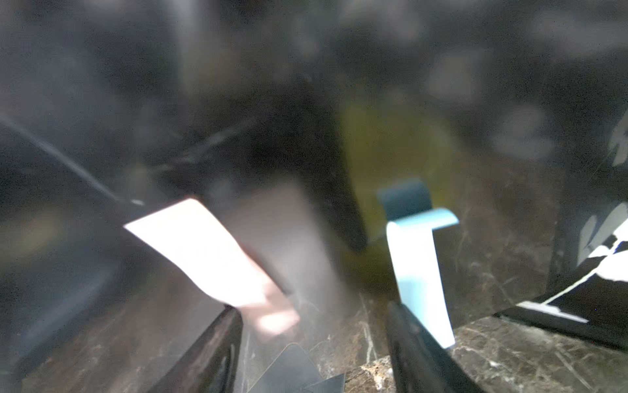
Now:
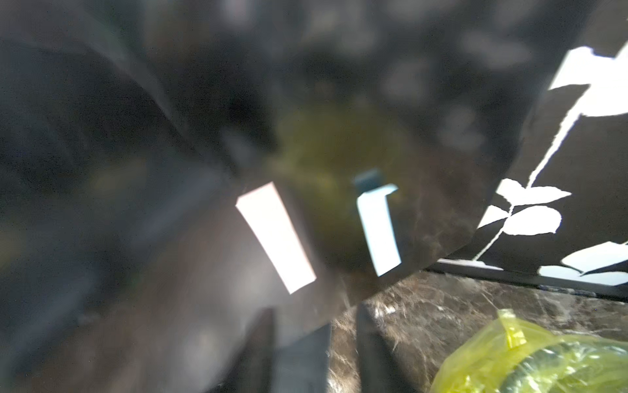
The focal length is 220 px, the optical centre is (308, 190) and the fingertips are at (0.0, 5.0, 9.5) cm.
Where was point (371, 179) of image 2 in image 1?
[408, 192]
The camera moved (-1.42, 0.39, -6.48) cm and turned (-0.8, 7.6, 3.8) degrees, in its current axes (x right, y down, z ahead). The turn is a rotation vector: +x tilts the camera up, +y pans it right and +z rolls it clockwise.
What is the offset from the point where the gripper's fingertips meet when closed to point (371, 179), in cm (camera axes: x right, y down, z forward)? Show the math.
Same point in image 1: (408, 192)
Lens distortion: small
Corrected for the turn = (408, 192) rotated by (0.8, -7.6, -3.8) degrees = (374, 184)
Parallax in y = 184 − 179 = 5 px, too small to triangulate
Estimated depth ≈ 14.4 cm
Right of the camera = (x − centre x) × depth / focal length = (371 − 308) × 14.4 / 220 = 4.1 cm
Down from the camera = (y − centre y) × depth / focal length = (179 − 190) × 14.4 / 220 = -0.7 cm
From the fingertips = (right, down, depth) − fingertips = (4.1, -0.7, 14.4) − (0.0, 5.0, 9.5) = (4.1, -5.7, 4.9) cm
Between the fingers? no
